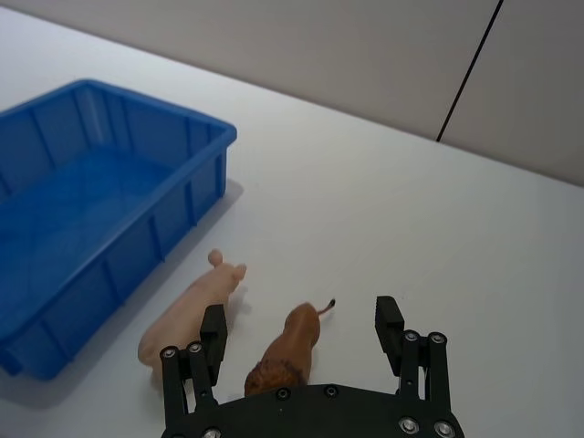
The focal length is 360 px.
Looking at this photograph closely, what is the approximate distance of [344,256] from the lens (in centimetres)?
32.5

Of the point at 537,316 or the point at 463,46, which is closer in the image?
the point at 537,316

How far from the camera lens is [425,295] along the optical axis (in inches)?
11.95

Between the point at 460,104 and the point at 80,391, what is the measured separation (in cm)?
50.2

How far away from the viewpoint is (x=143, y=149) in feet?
1.248

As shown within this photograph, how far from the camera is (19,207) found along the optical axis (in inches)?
12.27

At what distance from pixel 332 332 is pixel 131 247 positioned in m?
0.156

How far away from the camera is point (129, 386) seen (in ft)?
0.729

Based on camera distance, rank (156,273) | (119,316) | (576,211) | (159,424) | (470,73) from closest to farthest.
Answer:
(159,424) < (119,316) < (156,273) < (576,211) < (470,73)

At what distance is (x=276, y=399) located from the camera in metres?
0.110

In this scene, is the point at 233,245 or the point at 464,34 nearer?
the point at 233,245

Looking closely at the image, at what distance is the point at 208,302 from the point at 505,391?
8.45 inches

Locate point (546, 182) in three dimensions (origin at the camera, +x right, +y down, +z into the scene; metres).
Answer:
(0.319, -0.046, 0.444)

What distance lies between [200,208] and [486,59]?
378 millimetres

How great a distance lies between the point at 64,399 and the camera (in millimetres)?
212

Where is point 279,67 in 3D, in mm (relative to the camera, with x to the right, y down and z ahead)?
(-16, -229, 542)

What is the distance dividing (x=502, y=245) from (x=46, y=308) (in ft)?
1.247

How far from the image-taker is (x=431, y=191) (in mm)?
412

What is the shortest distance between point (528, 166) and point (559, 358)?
29.3cm

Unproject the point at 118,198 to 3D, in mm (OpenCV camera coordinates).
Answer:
(-163, -20, 339)

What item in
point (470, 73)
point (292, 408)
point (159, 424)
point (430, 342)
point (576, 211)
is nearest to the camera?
point (292, 408)

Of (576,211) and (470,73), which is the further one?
(470,73)

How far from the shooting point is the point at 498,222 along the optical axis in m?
0.383
